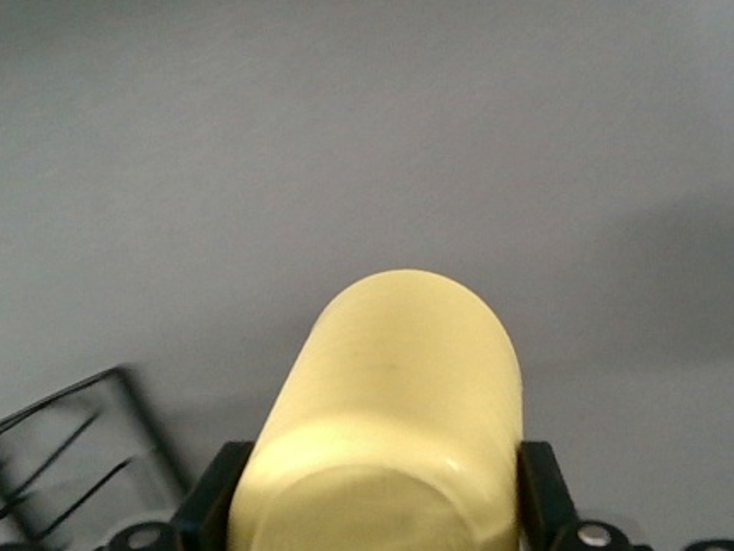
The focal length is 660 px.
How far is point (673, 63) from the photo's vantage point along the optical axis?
29.6 centimetres

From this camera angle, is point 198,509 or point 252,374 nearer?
point 198,509

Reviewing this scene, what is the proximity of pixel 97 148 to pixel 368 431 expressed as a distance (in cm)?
31.9

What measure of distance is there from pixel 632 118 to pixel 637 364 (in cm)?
12.8

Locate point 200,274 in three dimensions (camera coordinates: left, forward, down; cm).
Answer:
(9.6, 38.9, -0.1)

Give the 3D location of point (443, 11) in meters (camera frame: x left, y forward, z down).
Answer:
(-0.038, 0.316, -0.130)

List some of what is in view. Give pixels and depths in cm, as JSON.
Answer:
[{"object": "cup", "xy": [378, 495], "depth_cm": 12.1}]

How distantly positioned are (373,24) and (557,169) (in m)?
0.118

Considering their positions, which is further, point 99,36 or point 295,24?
point 99,36

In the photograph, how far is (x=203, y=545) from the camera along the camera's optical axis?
12.4 cm

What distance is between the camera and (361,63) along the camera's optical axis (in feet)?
1.093

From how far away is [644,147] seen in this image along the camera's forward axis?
0.309m

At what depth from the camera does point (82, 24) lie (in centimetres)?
36.6

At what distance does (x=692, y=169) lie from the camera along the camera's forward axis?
30.6 cm

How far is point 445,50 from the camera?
321 millimetres

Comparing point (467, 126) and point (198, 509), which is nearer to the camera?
point (198, 509)

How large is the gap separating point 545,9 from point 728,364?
20.2 cm

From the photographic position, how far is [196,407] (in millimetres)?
415
